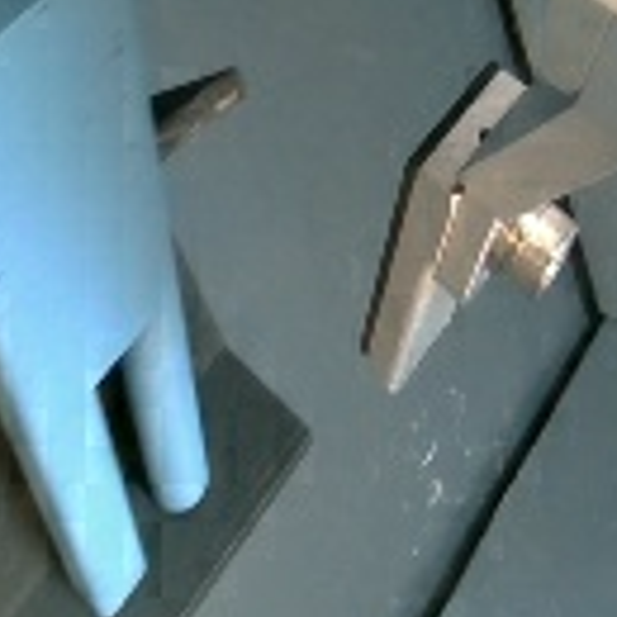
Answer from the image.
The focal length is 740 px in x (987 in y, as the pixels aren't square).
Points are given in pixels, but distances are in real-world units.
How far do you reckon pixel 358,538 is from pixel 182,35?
17.6 cm
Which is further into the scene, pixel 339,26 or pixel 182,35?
pixel 339,26
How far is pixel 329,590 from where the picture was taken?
31.9 cm
